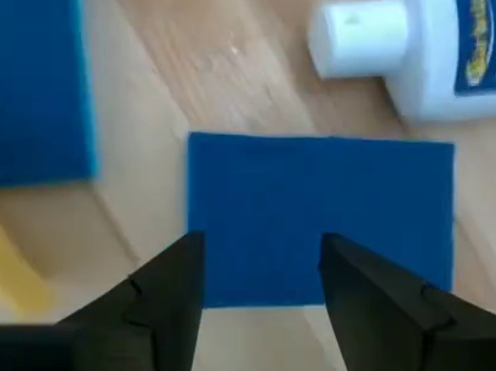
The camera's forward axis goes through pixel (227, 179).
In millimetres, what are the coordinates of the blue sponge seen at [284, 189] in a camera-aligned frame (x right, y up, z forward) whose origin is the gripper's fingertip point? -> (11, 15, 40)
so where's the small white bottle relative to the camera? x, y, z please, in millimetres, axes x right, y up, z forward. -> (82, 49, 134)
